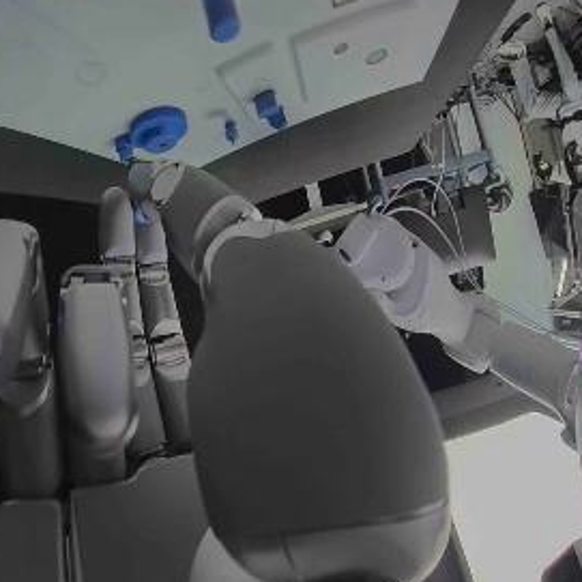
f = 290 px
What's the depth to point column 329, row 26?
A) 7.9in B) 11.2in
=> A)
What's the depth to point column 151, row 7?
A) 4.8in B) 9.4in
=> A)
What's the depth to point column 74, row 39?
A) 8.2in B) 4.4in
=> B)
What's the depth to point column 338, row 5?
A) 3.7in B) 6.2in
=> B)
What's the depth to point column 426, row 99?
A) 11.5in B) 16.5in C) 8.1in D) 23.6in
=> B)
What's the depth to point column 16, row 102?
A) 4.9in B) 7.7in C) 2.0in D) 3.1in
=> A)
